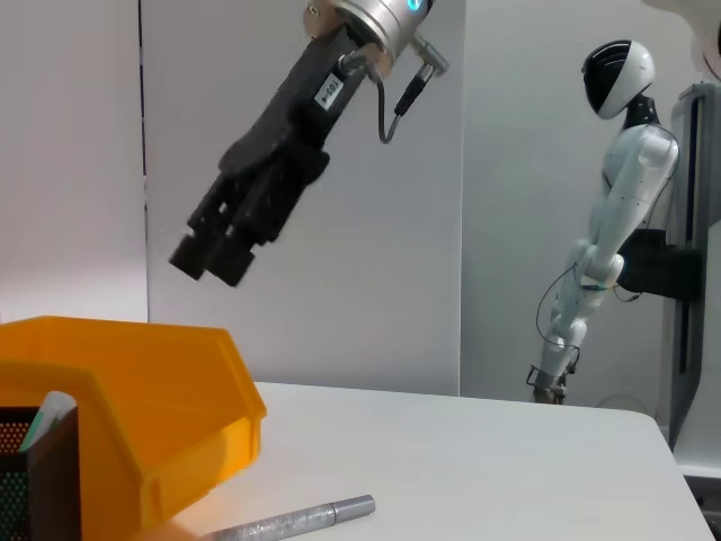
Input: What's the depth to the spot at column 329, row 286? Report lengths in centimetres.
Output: 83.1 cm
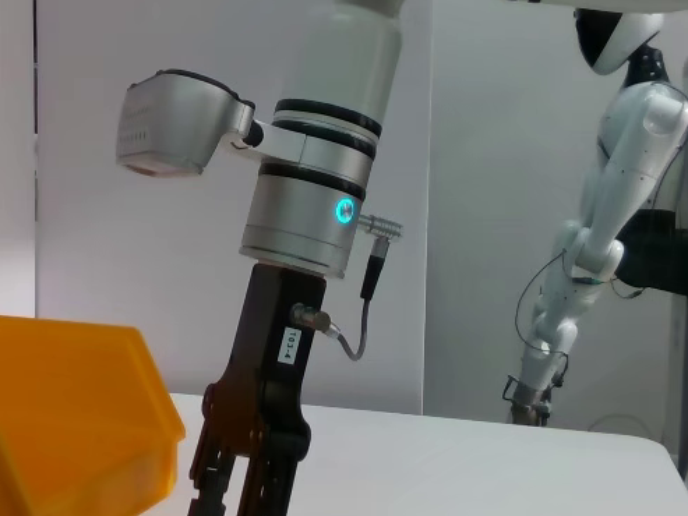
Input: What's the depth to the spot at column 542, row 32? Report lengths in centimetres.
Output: 262.8 cm
